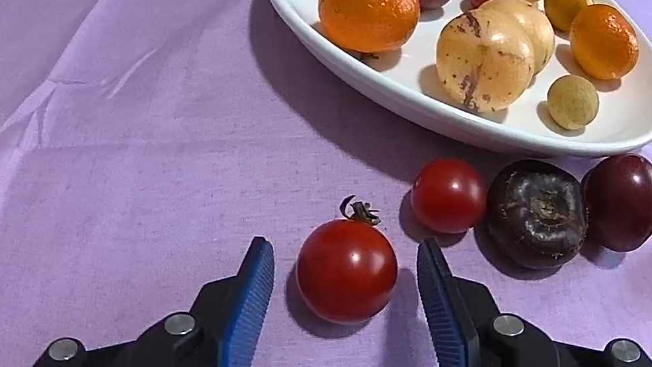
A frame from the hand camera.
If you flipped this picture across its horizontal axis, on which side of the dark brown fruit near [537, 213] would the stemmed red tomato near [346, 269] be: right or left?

Left.

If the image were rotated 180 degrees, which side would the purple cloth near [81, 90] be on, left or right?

Right.

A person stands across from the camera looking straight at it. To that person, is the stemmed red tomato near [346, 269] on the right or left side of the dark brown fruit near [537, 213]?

Right.

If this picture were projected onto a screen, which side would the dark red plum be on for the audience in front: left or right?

Right.

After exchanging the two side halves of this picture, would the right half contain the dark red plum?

No.

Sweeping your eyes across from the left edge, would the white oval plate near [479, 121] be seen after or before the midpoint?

After.

